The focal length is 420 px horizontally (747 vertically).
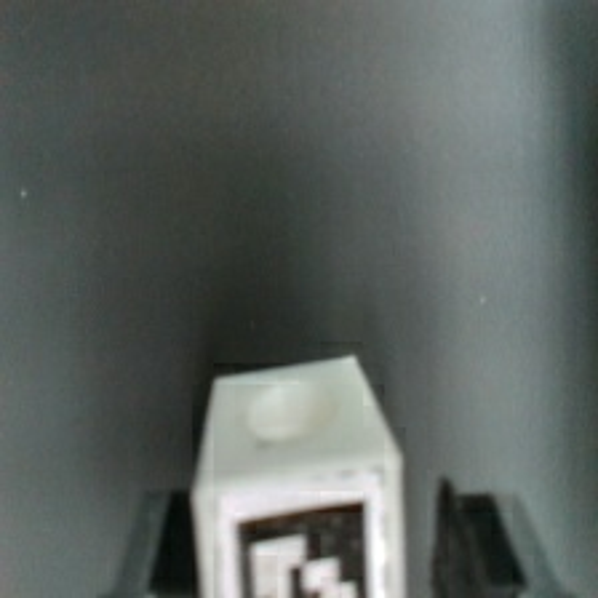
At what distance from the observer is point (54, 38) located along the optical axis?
0.269ft

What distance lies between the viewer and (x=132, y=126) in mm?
85

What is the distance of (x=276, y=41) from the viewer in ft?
0.28

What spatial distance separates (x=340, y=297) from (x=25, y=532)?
0.07 metres

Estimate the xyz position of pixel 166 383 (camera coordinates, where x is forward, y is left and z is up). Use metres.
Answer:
(0.091, 0.029, -0.011)

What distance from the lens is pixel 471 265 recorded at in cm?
9.5

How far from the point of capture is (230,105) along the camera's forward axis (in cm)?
8.6

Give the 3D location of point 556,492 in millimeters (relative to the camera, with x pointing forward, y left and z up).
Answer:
(103, -61, -27)

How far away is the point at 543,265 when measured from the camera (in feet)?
0.32

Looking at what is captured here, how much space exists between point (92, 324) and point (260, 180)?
0.04m

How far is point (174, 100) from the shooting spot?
3.36 inches

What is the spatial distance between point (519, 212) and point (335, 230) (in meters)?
0.04

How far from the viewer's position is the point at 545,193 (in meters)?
0.09

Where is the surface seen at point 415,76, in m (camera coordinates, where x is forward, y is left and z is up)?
(0.089, -0.024, 0.026)

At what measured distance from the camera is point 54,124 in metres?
0.08

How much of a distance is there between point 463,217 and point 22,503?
4.01 inches

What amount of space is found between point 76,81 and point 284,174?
4.2 centimetres
